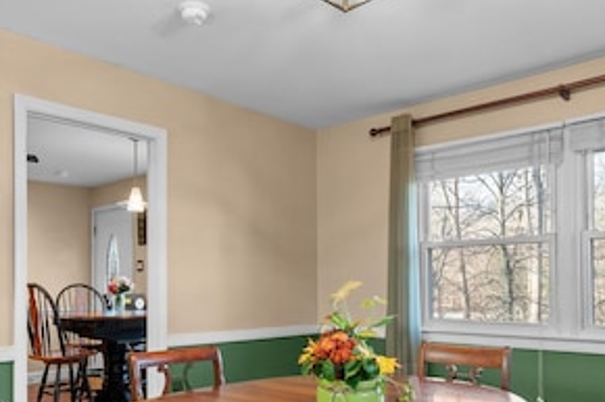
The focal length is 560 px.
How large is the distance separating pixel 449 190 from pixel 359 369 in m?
2.46

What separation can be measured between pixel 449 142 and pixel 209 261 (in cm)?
176

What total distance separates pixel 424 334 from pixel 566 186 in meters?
1.26

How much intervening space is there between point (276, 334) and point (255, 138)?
143 cm

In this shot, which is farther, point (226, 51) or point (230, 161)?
point (230, 161)

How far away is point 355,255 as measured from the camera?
4268 millimetres

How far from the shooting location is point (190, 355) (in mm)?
2305

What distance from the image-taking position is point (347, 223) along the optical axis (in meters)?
4.36

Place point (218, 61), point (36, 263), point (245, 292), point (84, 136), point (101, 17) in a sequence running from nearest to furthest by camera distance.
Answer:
point (101, 17), point (218, 61), point (245, 292), point (84, 136), point (36, 263)

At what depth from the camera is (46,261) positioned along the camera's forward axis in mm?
6442

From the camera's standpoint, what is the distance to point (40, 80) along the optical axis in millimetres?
2891

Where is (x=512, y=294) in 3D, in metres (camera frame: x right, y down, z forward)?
(1.29, 0.62, 3.62)

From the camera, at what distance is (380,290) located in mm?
4068

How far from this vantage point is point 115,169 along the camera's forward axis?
6.16 meters

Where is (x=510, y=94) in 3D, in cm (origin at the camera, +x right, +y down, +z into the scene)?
(124, -61, 371)

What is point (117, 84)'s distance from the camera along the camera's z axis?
3257 millimetres

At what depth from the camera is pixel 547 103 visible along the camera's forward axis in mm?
3586

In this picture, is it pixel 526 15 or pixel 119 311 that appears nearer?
pixel 526 15

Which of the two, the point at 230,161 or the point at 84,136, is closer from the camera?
the point at 230,161

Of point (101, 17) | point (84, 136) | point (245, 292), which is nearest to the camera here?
point (101, 17)

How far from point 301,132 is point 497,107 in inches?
56.8

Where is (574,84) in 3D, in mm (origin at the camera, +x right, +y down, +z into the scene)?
(1500, -615, 3463)

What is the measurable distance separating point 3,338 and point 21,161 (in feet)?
2.93
